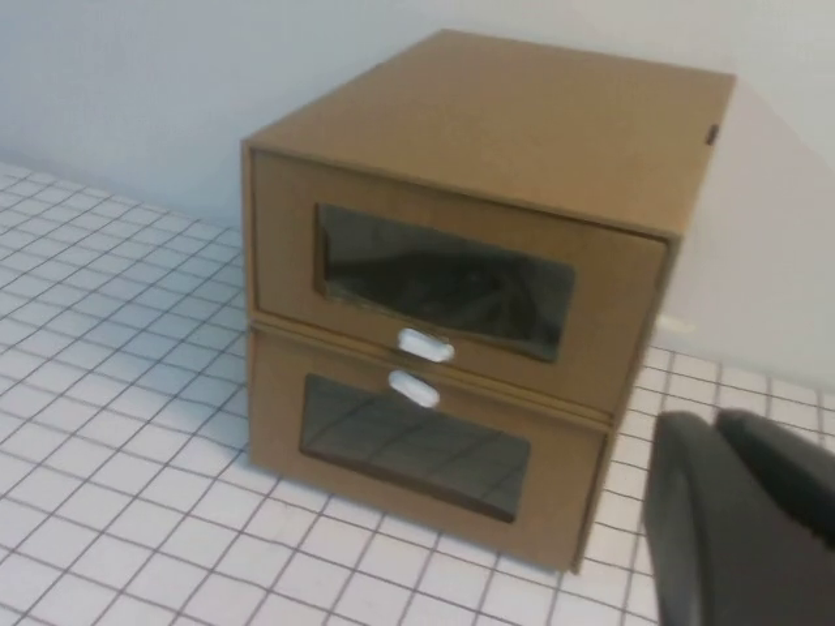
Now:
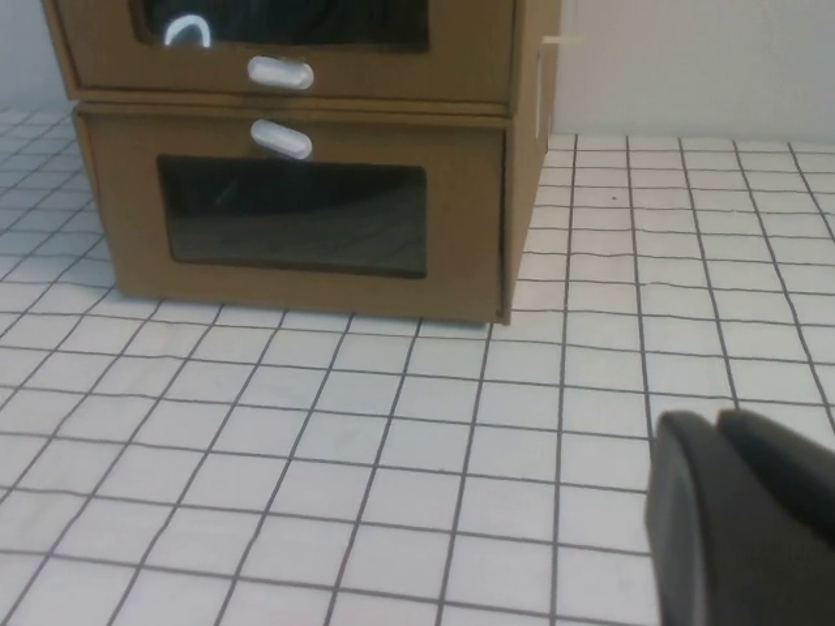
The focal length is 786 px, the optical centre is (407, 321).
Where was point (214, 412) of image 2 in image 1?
[313, 617]
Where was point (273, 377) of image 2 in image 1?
[366, 588]
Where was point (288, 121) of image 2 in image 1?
[422, 378]
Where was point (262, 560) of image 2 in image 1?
out of view
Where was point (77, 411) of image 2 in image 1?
[201, 589]
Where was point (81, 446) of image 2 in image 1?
out of view
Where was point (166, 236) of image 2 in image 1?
[298, 431]
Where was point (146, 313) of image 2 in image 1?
[267, 488]
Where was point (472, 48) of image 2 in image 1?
[591, 371]
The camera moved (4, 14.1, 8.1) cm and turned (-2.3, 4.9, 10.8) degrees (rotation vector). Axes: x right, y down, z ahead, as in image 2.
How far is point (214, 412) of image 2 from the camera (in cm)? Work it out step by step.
Same point in image 1: (313, 617)
Lens distortion: small
With the camera's turn undone = (313, 617) rotated by (2.3, -4.9, -10.8) degrees = (301, 603)
Disparity in y = 603 - 412 = 191 px
Pixels from centre = 603 - 321 = 282 px
Depth = (focal length · move down - pixels from centre · move ahead) / disparity = (786 · 14.1 - 282 · 8.1) / 191 = (11082.6 - 2284.2) / 191 = 8798.4 / 191 = 46.1 cm
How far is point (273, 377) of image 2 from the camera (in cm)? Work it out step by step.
Same point in image 1: (366, 588)
Lens distortion: small
With the camera's turn undone = (366, 588) rotated by (2.3, -4.9, -10.8) degrees = (347, 564)
Disparity in y = 564 - 377 = 187 px
Pixels from centre = 564 - 321 = 243 px
Depth = (focal length · move down - pixels from centre · move ahead) / disparity = (786 · 14.1 - 243 · 8.1) / 187 = (11082.6 - 1968.3) / 187 = 9114.3 / 187 = 48.7 cm
